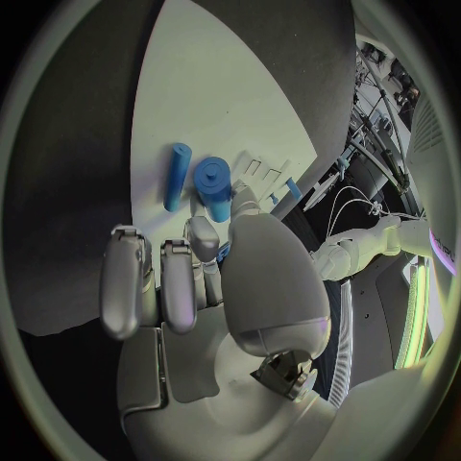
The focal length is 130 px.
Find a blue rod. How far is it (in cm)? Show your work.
Pixel: (176, 176)
Edge pixels: (169, 211), (183, 144)
Size in the image = √((183 - 169)² + (211 - 144)²) = 68 px
Real size ≈ 5.0 cm
Depth = focal length · real size / size in the image = 130 · 5.0 / 68 = 9.6 cm
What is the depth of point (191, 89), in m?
0.06
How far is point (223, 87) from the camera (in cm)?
6.9
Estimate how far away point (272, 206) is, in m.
0.34
